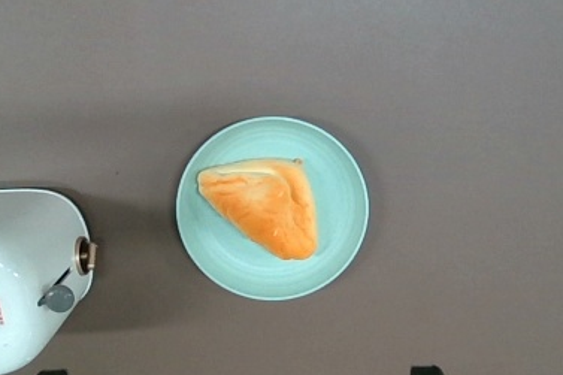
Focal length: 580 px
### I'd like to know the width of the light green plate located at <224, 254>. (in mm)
206 mm wide.

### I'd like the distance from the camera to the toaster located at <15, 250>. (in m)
I'd estimate 0.484 m.

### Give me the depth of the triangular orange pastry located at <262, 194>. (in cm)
Its depth is about 58.9 cm.

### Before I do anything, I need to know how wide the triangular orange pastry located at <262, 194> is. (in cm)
I'd say 10.2 cm.

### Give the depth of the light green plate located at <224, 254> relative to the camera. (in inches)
About 25.2 in from the camera.

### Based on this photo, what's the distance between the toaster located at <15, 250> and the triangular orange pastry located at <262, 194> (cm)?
Close to 23.3 cm.

